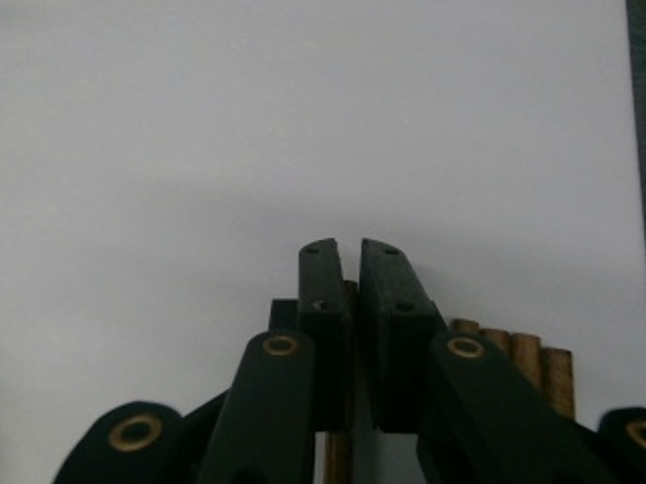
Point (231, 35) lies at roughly 16.9 cm from the camera.
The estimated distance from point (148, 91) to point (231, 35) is 4.0 cm.
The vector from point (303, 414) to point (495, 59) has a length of 14.9 cm.
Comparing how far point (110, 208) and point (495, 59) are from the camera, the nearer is point (110, 208).
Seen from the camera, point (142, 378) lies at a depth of 11.0 cm.
